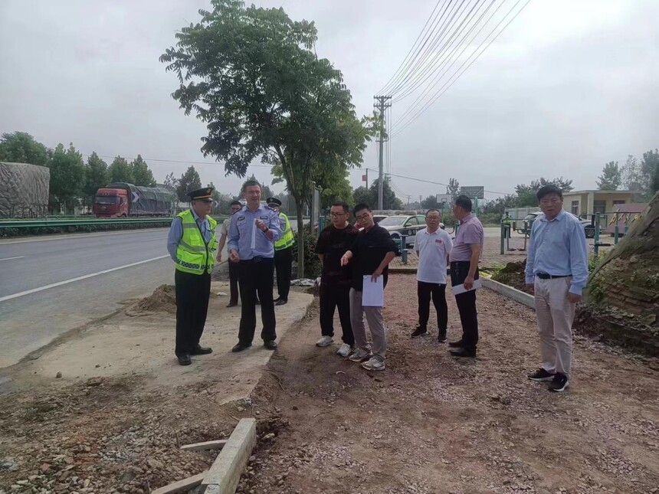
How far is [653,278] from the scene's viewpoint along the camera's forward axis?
5.34 m

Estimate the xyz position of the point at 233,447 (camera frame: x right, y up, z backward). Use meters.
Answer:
(-0.59, -1.24, -2.87)

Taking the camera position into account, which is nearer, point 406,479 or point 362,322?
point 406,479

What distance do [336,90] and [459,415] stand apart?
623 centimetres

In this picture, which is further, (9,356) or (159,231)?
(159,231)

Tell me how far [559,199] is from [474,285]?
1.30 metres

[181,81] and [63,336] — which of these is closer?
[63,336]

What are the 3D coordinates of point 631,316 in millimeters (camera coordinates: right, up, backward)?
(3463, -799, -5328)

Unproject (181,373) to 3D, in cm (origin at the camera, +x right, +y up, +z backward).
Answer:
(-136, -116, -426)

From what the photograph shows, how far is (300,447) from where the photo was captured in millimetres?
3154

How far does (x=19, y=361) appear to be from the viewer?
4.90m

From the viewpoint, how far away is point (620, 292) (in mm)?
5688

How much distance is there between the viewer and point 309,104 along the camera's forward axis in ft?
26.5

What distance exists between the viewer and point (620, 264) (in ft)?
19.6

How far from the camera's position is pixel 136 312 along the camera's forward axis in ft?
22.9

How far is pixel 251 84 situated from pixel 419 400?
20.6ft

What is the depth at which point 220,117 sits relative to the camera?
8570 millimetres

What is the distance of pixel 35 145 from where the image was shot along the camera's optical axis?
44969mm

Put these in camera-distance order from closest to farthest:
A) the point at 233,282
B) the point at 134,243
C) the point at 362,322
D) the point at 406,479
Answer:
the point at 406,479
the point at 362,322
the point at 233,282
the point at 134,243

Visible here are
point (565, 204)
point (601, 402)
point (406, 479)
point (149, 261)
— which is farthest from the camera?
point (565, 204)

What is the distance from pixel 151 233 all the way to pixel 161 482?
26.7 metres

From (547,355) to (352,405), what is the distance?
6.34ft

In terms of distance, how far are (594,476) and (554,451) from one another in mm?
299
